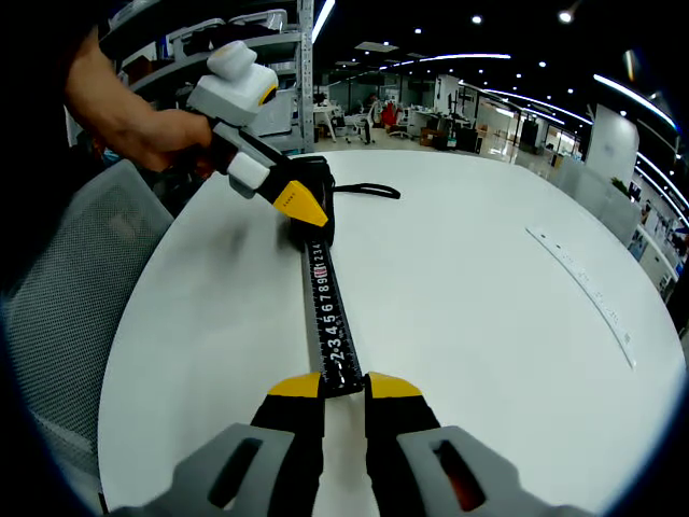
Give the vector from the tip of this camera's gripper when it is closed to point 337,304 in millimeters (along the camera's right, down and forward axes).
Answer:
(-12, -36, 30)

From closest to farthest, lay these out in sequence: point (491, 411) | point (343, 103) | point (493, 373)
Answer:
point (491, 411), point (493, 373), point (343, 103)

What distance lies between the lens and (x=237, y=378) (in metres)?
0.132

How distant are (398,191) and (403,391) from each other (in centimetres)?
33.0

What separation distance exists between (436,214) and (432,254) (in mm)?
96

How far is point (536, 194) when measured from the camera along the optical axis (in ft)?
1.444

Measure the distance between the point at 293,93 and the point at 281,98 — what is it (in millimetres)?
66

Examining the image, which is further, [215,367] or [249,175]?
[249,175]

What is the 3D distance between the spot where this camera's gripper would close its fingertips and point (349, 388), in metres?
0.017

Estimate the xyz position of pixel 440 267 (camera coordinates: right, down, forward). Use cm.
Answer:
(9.3, 0.1, 21.8)

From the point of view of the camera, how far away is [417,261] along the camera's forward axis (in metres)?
0.225

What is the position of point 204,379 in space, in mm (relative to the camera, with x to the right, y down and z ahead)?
(-105, 82, 126)

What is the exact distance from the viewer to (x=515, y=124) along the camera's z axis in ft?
12.363

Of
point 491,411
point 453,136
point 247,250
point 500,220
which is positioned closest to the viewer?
point 491,411

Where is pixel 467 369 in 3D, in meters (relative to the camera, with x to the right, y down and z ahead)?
(0.086, 0.075, 0.137)

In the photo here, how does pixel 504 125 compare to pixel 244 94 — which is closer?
pixel 244 94

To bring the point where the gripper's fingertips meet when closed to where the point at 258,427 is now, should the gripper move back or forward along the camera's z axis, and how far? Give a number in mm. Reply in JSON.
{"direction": "back", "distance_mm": 66}

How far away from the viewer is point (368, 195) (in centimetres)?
34.0

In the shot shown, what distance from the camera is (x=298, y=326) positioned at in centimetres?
16.7

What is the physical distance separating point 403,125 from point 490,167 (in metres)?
4.710

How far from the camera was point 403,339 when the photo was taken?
0.159 m

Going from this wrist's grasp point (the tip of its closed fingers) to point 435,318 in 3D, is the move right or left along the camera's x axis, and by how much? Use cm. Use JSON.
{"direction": "right", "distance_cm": 6.7}

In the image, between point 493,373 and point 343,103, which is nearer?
point 493,373

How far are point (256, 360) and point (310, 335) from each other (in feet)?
0.146

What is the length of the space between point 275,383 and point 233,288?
0.105 metres

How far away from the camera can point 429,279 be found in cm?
20.5

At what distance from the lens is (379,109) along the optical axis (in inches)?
170.11
